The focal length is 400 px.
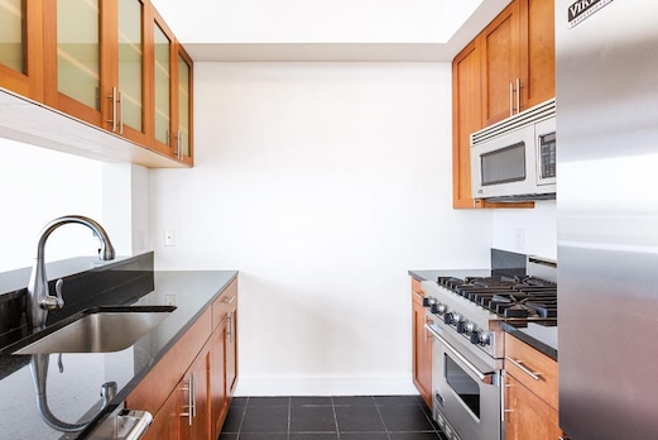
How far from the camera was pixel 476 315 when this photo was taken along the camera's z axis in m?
1.69

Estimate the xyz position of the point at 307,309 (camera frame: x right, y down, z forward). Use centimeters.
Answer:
(-16, 62, 281)

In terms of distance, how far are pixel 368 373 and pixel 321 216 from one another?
114 cm

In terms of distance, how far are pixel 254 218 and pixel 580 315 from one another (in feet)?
6.98

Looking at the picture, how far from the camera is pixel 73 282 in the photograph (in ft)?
5.38

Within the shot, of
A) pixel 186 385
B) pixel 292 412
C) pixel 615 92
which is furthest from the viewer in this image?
pixel 292 412

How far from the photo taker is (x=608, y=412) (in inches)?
35.6

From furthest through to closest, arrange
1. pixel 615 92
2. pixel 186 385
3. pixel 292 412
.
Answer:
pixel 292 412
pixel 186 385
pixel 615 92

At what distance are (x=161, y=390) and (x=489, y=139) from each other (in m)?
1.87

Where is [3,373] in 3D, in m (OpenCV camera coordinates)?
(-0.82, 0.38, 0.96)

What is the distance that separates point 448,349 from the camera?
6.65 feet

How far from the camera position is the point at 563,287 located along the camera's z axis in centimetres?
103

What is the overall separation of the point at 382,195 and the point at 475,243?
75 centimetres

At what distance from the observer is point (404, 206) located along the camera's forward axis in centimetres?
285

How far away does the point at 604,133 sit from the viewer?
2.95ft

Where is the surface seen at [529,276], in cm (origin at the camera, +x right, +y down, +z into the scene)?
(116, 33, 241)

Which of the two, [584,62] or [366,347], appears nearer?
[584,62]

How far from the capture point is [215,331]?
6.64 feet

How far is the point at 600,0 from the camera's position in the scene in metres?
0.91

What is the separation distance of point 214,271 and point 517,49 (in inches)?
86.1

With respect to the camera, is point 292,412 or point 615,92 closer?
point 615,92

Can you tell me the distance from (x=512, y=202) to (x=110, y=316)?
7.27ft

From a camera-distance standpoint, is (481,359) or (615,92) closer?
(615,92)
